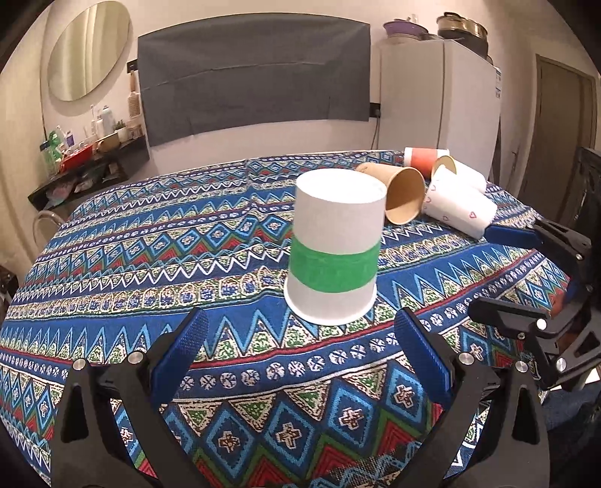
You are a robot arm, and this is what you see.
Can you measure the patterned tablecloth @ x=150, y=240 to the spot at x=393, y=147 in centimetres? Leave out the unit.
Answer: 120.9
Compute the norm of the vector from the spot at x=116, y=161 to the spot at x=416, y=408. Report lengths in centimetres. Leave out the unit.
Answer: 102.4
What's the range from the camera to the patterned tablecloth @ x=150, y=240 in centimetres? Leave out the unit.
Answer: 24.3
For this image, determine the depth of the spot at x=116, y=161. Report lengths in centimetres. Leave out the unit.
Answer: 62.8
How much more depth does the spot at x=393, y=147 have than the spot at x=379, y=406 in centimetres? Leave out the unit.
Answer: 98.5
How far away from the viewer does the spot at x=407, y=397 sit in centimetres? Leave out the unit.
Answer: 10.8
